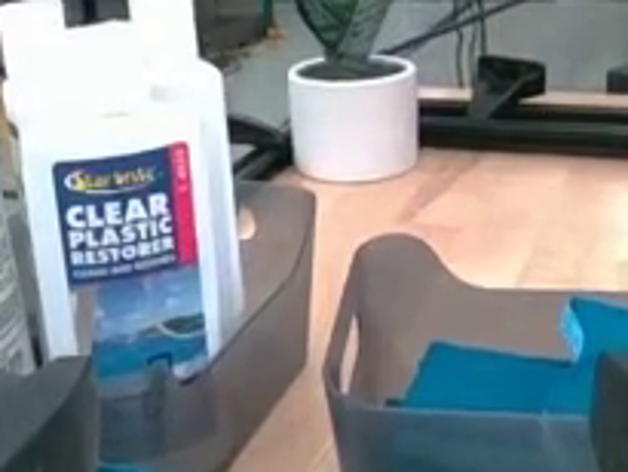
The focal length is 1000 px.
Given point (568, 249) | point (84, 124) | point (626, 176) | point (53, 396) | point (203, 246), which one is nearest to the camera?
point (53, 396)

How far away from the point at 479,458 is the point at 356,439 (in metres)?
0.041

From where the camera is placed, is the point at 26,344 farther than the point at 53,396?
Yes

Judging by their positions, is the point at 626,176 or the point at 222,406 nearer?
the point at 222,406

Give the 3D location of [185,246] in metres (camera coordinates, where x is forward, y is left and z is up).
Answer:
(0.358, 0.047, -0.004)

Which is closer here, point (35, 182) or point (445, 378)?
point (35, 182)

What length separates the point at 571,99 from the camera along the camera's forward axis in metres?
0.830

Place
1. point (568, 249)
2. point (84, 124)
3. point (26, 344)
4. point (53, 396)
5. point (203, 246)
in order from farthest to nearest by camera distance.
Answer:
point (568, 249)
point (26, 344)
point (203, 246)
point (84, 124)
point (53, 396)

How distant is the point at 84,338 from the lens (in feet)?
1.163

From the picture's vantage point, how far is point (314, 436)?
0.431 metres

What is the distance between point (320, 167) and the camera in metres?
0.724

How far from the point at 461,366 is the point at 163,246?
0.128 meters

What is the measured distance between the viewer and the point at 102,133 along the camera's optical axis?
331 millimetres

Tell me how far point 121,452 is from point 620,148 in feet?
1.620

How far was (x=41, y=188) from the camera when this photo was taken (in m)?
0.334

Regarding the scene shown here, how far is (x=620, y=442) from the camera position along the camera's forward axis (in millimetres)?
102

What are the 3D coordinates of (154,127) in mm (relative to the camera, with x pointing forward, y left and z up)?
(340, 55, 38)

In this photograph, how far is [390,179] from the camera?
2.366ft

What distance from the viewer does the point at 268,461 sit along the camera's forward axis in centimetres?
41.6

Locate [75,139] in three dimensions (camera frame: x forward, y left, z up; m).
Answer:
(0.330, 0.081, 0.033)

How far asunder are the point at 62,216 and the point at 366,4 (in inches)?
15.96

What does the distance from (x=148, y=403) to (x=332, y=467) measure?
90 millimetres

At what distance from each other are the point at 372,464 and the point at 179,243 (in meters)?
0.102
